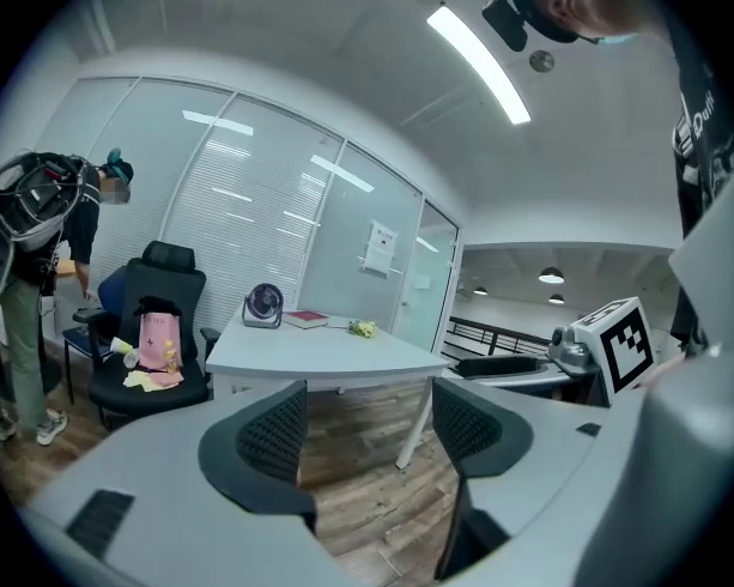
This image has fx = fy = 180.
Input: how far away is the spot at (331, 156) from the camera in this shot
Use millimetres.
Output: 1426 mm
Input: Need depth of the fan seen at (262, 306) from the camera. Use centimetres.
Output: 72.9 cm
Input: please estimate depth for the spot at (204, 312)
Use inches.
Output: 41.6 in
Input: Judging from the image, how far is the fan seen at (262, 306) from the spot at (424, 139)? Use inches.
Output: 113.1 in
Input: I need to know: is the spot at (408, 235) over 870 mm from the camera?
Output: Yes
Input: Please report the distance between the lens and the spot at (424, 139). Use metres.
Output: 2.034 m
